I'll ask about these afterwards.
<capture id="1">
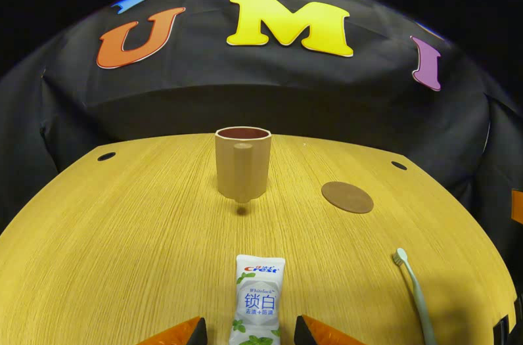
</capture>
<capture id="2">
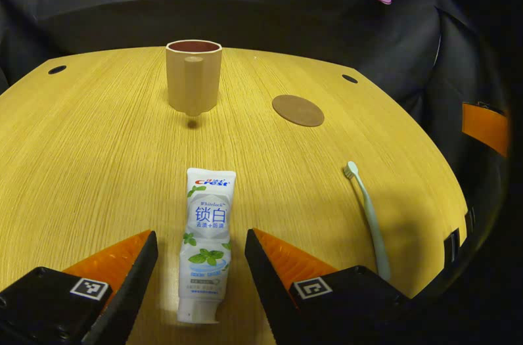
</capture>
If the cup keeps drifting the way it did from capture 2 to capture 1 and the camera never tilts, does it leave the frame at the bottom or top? Bottom.
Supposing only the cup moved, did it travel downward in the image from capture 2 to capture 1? Yes.
